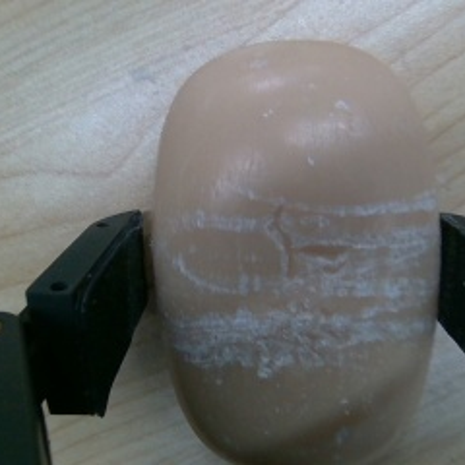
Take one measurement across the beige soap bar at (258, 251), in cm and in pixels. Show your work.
Physical size: about 5.1 cm
Endpoints: (154, 251), (436, 251)
Size in the image = 436 - 154 = 282 px
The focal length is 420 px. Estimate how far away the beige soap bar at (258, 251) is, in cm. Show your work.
Depth = focal length * physical size / size in the image = 420 * 5.1 / 282 = 7.6 cm
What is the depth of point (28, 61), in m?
0.097
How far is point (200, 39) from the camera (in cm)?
9.6
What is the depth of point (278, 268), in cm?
7.1
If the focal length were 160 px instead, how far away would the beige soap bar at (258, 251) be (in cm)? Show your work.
Depth = focal length * physical size / size in the image = 160 * 5.1 / 282 = 2.9 cm
